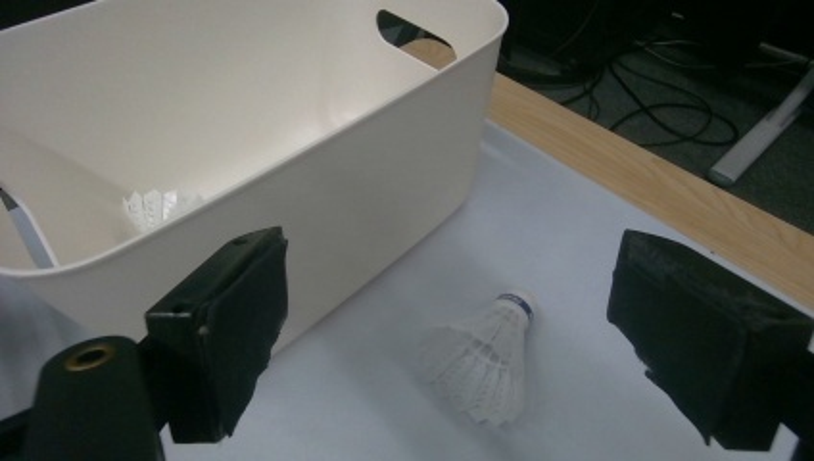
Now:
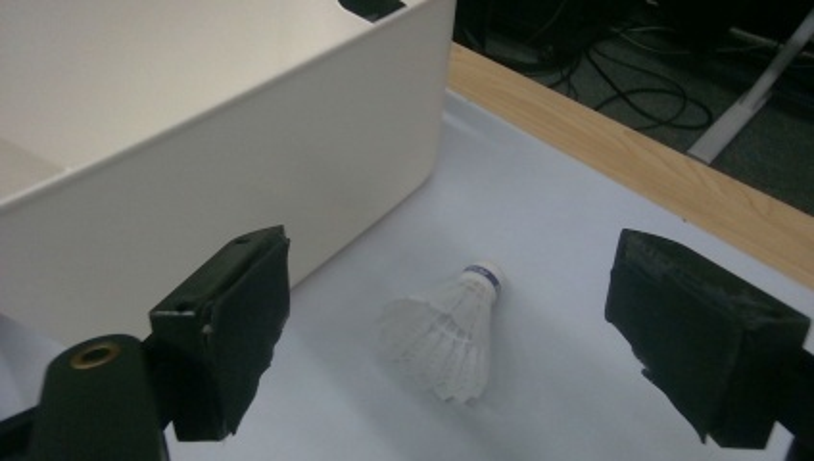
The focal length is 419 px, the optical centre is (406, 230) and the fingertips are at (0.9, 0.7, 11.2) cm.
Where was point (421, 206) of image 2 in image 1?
[454, 233]
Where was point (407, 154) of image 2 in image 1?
[446, 186]
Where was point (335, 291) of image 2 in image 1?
[371, 314]
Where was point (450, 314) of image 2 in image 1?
[489, 344]
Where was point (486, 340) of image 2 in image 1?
[520, 367]
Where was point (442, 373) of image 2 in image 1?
[476, 396]
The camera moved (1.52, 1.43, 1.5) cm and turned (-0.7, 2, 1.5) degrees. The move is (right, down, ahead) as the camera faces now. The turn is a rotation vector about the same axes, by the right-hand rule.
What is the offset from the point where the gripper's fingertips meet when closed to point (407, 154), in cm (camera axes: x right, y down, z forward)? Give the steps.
Same point in image 1: (446, 186)
Lens distortion: small
Without the rotation = (446, 186) rotated by (0.7, -2, -1.5) degrees = (430, 180)
Disparity in y = 180 - 154 = 26 px
Pixels from centre = 180 - 230 = -50 px
Depth = (focal length * move down - pixels from centre * move ahead) / disparity = (419 * 1.43 - (-50) * 1.5) / 26 = (599.17 - (-75)) / 26 = 674.17 / 26 = 25.9 cm
Right of the camera = (x - centre x) * depth / focal length = (407 - 406) * 25.9 / 419 = 0.1 cm
Down from the camera = (y - centre y) * depth / focal length = (154 - 230) * 25.9 / 419 = -4.7 cm
Offset = (right, down, depth) - fingertips = (0.1, -4.7, 25.9) - (0.9, 0.7, 11.2) = (-0.8, -5.4, 14.7) cm
Is that point where the fingertips would close? no
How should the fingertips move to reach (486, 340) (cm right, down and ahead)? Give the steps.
Same point in image 1: (520, 367)
Lens distortion: small
Without the rotation = (520, 367) rotated by (0.7, -2, -1.5) degrees = (507, 357)
Disparity in x = 507 - 486 = 21 px
Pixels from centre = 507 - 406 = 101 px
Depth = (focal length * move right - pixels from centre * move ahead) / disparity = (419 * 1.52 - 101 * 1.5) / 21 = (636.88 - 151.5) / 21 = 485.38 / 21 = 23.1 cm
Right of the camera = (x - centre x) * depth / focal length = (486 - 406) * 23.1 / 419 = 4.4 cm
Down from the camera = (y - centre y) * depth / focal length = (340 - 230) * 23.1 / 419 = 6.1 cm
Offset = (right, down, depth) - fingertips = (4.4, 6.1, 23.1) - (0.9, 0.7, 11.2) = (3.5, 5.4, 11.9) cm
Is that point where the fingertips would close? no
